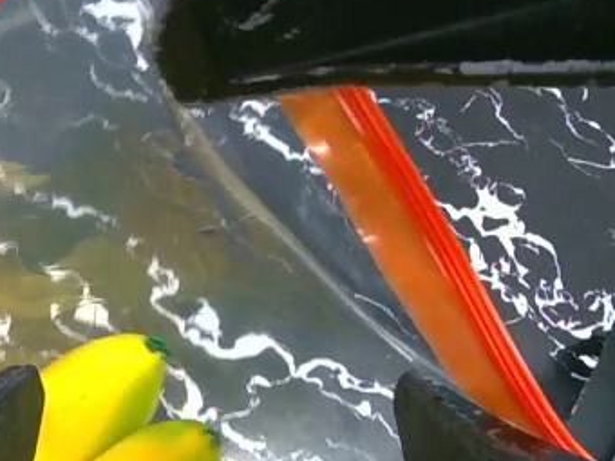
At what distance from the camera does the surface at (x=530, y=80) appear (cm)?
8.8 centimetres
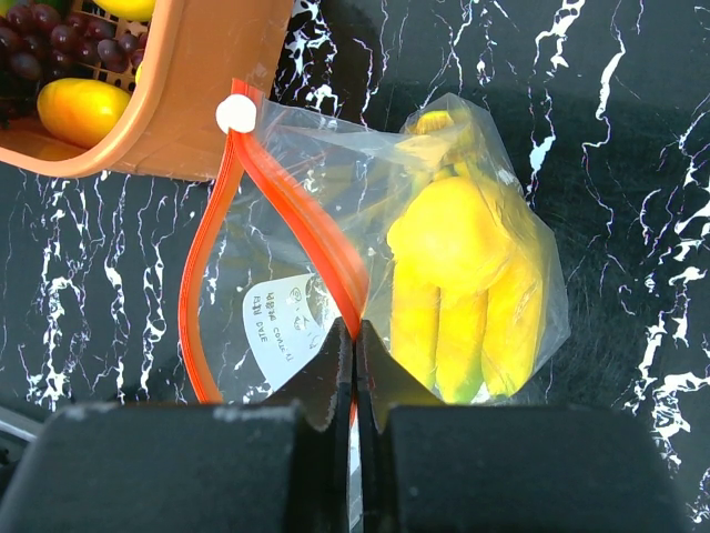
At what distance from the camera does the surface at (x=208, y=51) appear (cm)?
27.6 centimetres
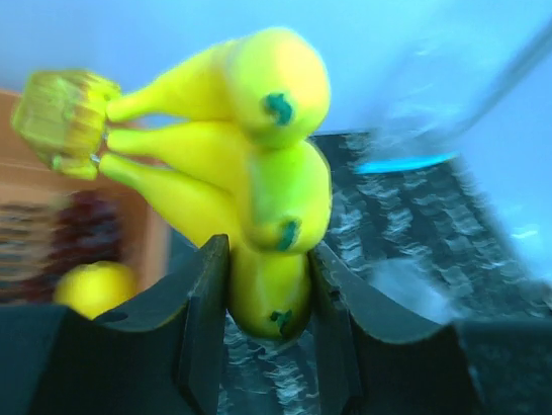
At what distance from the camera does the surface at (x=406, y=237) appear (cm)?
70.8 centimetres
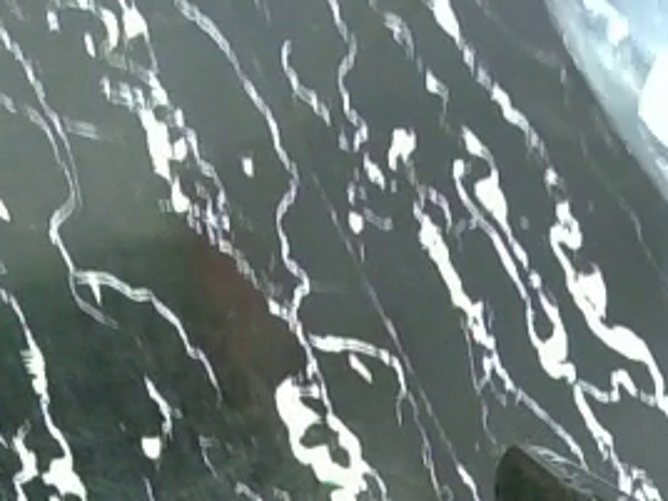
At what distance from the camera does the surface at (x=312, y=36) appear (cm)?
44.0 centimetres
